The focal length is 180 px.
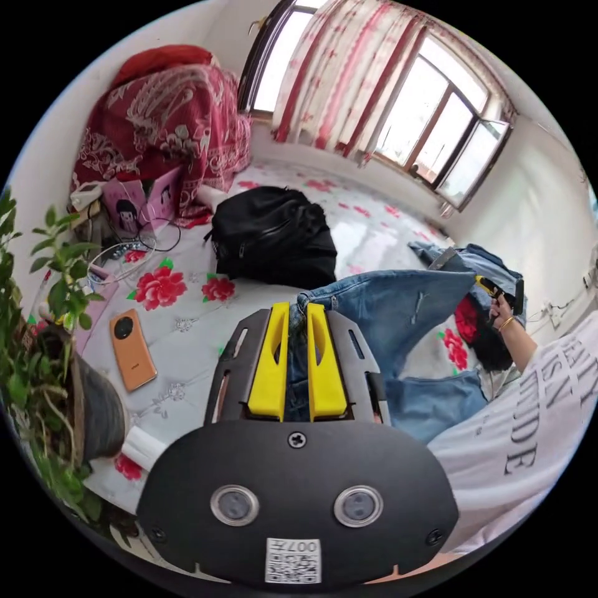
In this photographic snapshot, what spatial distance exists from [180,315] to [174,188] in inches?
20.19

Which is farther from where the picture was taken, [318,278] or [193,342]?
[318,278]

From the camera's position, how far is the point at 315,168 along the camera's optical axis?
1316mm

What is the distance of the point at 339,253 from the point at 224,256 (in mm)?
467

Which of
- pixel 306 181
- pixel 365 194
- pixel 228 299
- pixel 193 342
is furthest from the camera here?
pixel 365 194

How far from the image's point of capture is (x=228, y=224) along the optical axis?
14.83 inches

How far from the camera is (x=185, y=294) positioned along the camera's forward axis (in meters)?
0.385

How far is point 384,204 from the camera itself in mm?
1421

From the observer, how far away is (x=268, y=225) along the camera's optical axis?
42.0cm

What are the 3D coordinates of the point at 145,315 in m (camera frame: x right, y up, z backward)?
(-0.372, -0.027, -0.319)

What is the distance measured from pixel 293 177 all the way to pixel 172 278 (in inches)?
45.20

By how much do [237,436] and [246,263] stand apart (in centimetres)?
39.0

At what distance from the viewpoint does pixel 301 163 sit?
4.146 feet

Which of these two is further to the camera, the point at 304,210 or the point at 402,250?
the point at 402,250

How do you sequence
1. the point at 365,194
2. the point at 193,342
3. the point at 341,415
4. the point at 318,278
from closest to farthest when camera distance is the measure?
the point at 341,415 → the point at 193,342 → the point at 318,278 → the point at 365,194

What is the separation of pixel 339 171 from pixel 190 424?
193.2cm

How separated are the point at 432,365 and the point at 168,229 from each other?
106.2cm

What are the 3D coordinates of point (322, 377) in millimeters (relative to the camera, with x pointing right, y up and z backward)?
(10, -32, -73)

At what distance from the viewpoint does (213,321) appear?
1.217ft

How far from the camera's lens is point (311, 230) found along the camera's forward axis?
1.543 feet

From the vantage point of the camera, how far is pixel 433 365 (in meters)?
0.489

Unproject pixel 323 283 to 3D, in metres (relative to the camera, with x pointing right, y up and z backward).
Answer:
(0.066, 0.062, -0.505)

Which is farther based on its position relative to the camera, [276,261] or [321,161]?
[321,161]
